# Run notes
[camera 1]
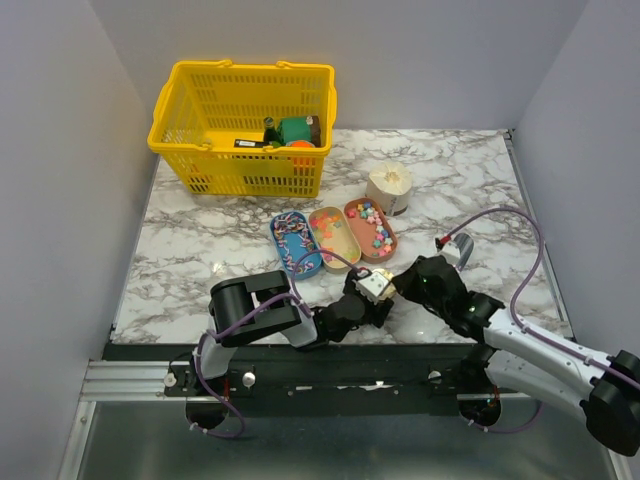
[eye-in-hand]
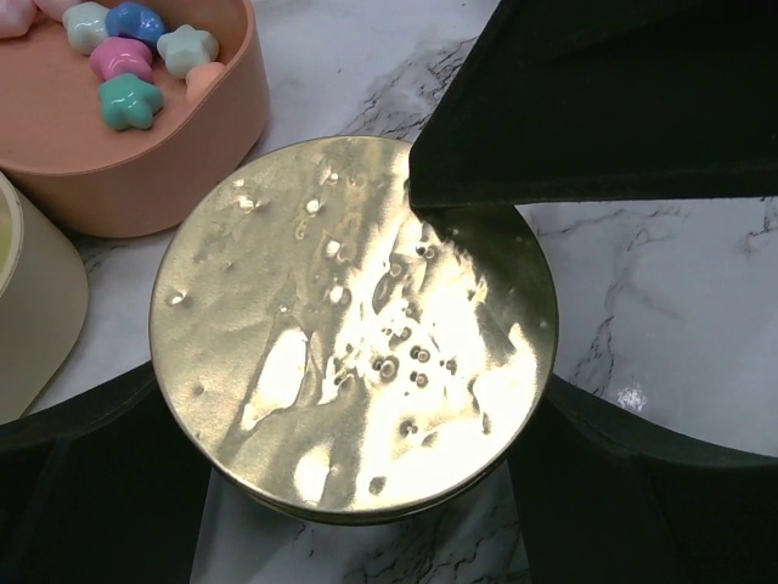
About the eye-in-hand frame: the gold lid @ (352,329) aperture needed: 7.9 centimeters.
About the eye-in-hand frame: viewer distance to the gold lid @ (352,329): 9.3 centimeters.
